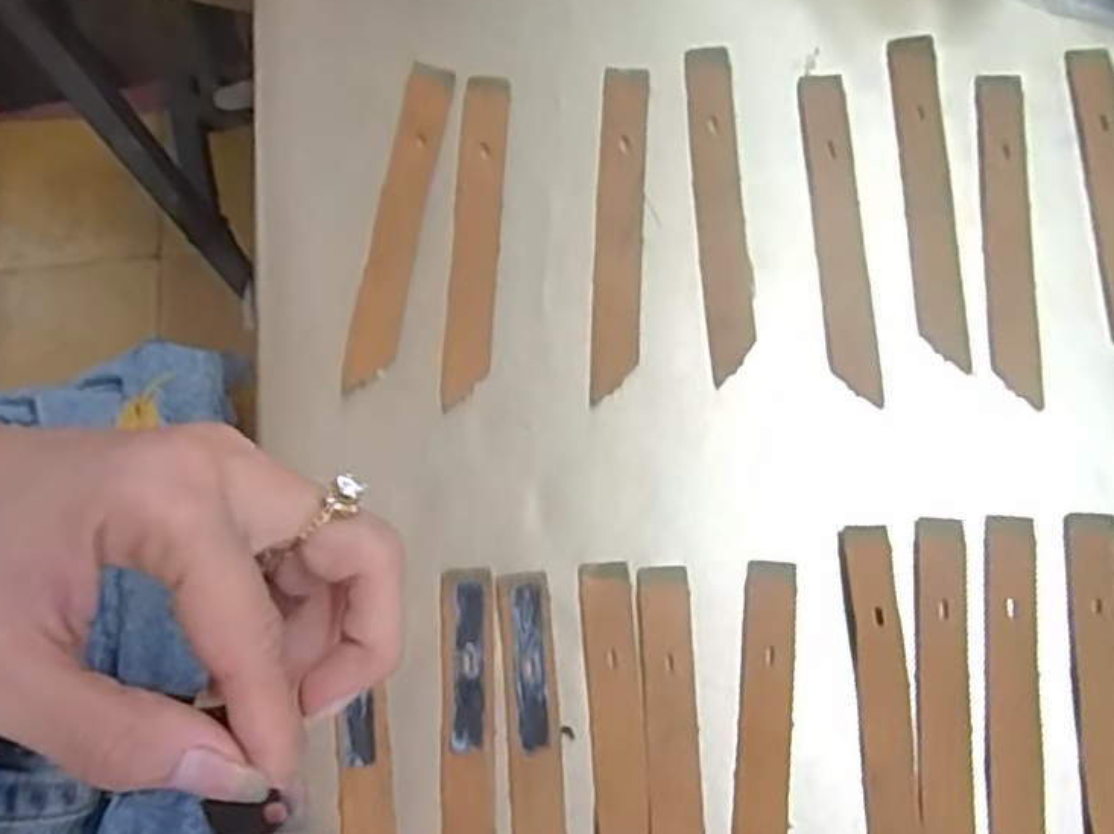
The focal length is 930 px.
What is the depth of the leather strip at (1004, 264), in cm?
33.2
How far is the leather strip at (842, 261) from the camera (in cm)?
33.3
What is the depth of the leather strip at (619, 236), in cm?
33.3
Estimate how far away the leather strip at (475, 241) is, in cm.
33.5
